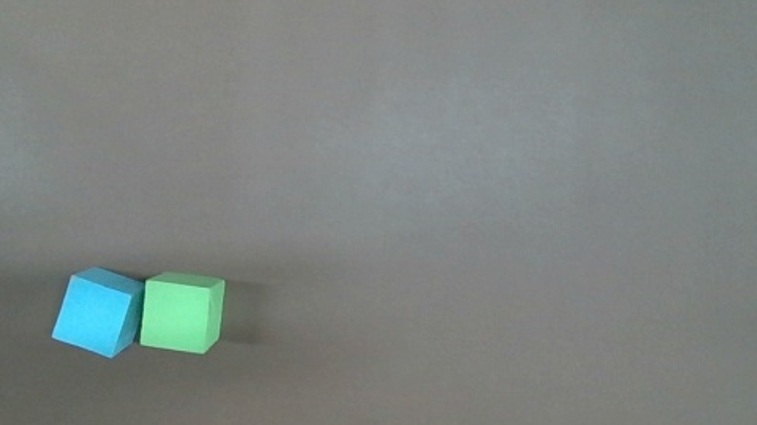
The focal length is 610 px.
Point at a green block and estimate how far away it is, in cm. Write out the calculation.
Location: (182, 307)
Edge pixels: (144, 308), (220, 317)
Apparent size = √((220 − 144)² + (317 − 308)²) = 77 px
Physical size ≈ 6.8 cm
Depth = focal length × physical size / apparent size = 610 × 6.8 / 77 = 53.9 cm
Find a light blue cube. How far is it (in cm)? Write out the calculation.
Location: (101, 304)
Edge pixels: (63, 299), (139, 324)
Apparent size = √((139 − 63)² + (324 − 299)²) = 80 px
Physical size ≈ 7.1 cm
Depth = focal length × physical size / apparent size = 610 × 7.1 / 80 = 54.1 cm
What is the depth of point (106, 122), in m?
0.60
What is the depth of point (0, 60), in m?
0.60
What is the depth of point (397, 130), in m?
0.60
